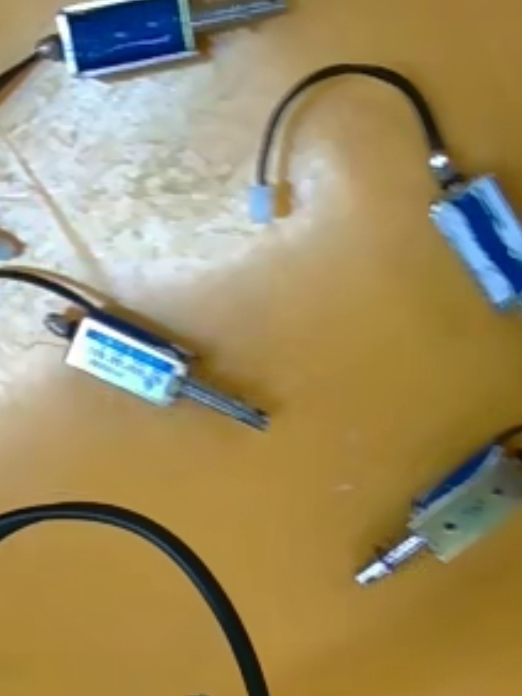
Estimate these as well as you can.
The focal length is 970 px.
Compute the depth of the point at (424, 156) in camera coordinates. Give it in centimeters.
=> 24.2 centimeters or so.
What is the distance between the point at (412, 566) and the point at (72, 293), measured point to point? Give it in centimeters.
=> Roughly 11.7 centimeters.
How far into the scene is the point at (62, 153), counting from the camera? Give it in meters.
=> Roughly 0.251 meters.
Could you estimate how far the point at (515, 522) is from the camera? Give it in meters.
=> It's 0.257 meters away.
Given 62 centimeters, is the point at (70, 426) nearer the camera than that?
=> Yes.
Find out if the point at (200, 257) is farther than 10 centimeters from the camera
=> Yes.
